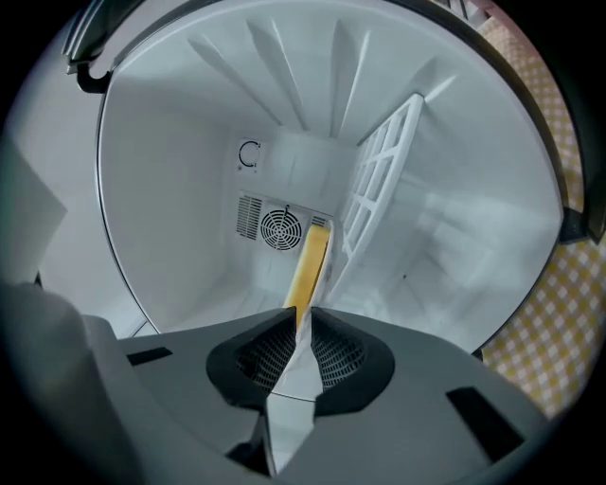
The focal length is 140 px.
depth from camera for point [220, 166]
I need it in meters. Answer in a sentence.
From the lens, point [220, 166] is about 0.219 m away.

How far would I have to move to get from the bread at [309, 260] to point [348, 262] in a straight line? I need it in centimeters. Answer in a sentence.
Measured point to point, the bread at [309, 260] and point [348, 262] are 4.1 cm apart.

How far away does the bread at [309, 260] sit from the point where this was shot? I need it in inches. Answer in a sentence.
Measured from the camera, the bread at [309, 260] is 4.9 in away.

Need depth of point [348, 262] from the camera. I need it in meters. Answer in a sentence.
The depth of point [348, 262] is 0.090 m.

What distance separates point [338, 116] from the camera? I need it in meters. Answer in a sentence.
The range from the camera to point [338, 116] is 0.109 m.

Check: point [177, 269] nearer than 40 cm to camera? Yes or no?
yes

